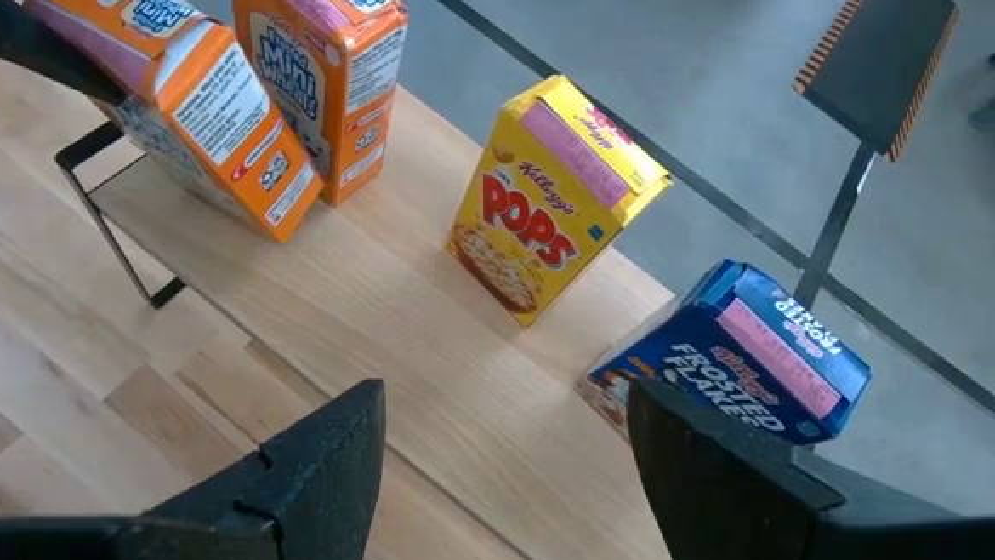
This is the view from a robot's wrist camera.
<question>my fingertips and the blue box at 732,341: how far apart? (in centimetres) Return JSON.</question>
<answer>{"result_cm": 14.5}</answer>
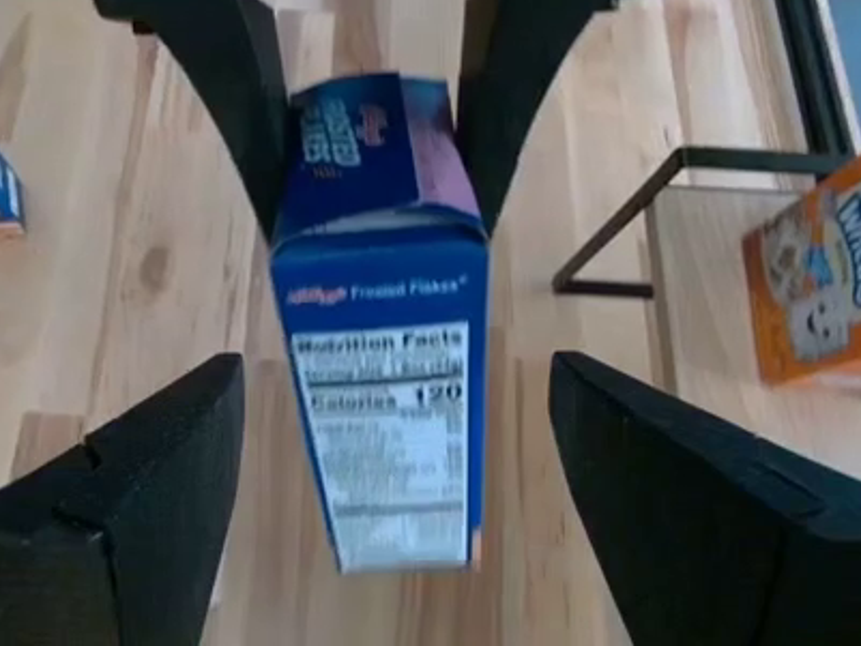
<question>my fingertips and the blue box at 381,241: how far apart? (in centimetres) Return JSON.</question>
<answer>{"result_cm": 3.1}</answer>
